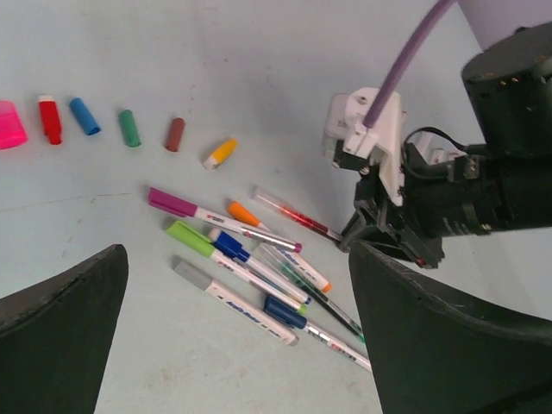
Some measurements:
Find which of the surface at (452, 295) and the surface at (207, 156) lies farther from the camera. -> The surface at (207, 156).
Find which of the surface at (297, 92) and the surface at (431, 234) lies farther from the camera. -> The surface at (297, 92).
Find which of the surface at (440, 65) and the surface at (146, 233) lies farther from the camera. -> The surface at (440, 65).
